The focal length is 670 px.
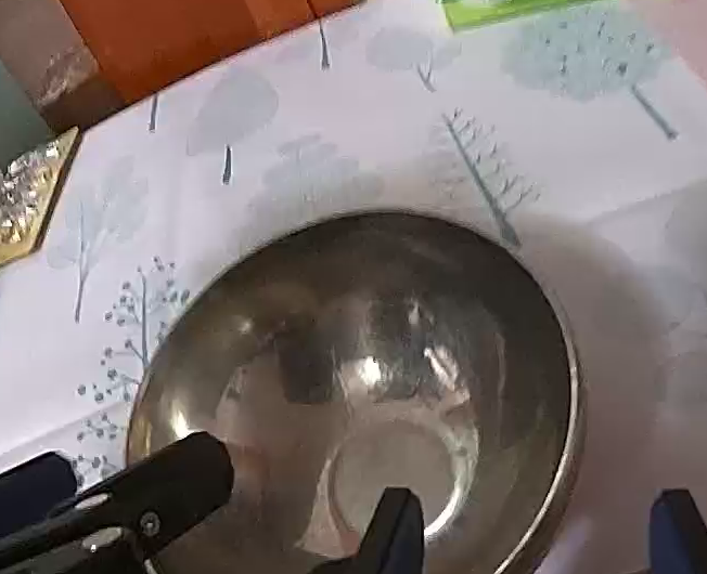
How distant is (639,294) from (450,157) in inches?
4.34

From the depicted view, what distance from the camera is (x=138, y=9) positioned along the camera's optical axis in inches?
16.25

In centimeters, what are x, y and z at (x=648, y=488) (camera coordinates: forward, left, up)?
(17.3, -8.5, -6.0)

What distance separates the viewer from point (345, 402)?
0.188m

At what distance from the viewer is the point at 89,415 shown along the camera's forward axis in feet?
0.913

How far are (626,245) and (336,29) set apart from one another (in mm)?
252

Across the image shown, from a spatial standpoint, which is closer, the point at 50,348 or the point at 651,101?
the point at 651,101

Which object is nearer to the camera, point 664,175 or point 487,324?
point 487,324

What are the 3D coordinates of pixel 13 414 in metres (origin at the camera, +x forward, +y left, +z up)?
(0.301, 0.176, -0.058)

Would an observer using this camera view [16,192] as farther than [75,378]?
Yes

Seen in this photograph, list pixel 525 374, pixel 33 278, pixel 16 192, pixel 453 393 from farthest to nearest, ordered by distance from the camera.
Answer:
pixel 16 192 > pixel 33 278 > pixel 453 393 > pixel 525 374

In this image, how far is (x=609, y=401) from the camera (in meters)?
0.194

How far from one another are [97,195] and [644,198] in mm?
308

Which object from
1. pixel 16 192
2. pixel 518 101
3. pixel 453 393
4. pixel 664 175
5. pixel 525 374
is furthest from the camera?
pixel 16 192

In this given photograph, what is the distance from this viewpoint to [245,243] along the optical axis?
30.2cm

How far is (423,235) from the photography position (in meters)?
0.176

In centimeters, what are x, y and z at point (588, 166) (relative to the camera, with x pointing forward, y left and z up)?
(25.6, -9.4, 5.1)

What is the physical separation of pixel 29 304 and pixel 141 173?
0.098 m

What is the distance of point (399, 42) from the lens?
14.26 inches

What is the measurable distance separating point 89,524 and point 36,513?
0.086 metres

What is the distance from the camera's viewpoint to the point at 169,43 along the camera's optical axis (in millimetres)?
434

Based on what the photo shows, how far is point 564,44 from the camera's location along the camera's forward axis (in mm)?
312
